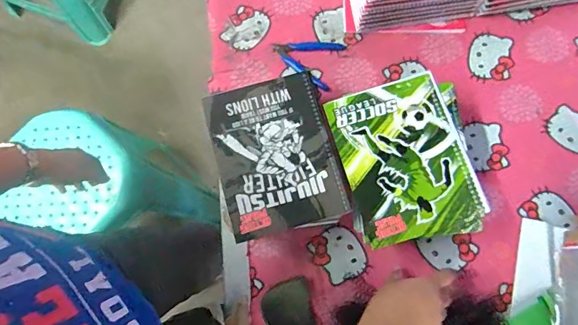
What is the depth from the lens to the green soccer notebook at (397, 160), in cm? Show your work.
Edge pixels: (383, 84), (428, 237)
Physical size parallel to the image plane ≈ 20.3 cm
Size in the image = √((428 − 383)² + (237 − 84)²) = 159 px
Focal length ≈ 420 px
Distance from the camera = focal length × physical size ÷ size in the image = 420 × 20.3 ÷ 159 = 53.6 cm
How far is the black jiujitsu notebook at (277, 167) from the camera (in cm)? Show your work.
Edge pixels: (258, 82), (295, 227)
Physical size parallel to the image plane ≈ 19.3 cm
Size in the image = √((295 − 258)² + (227 − 82)²) = 150 px
Distance from the camera = focal length × physical size ÷ size in the image = 420 × 19.3 ÷ 150 = 54.0 cm
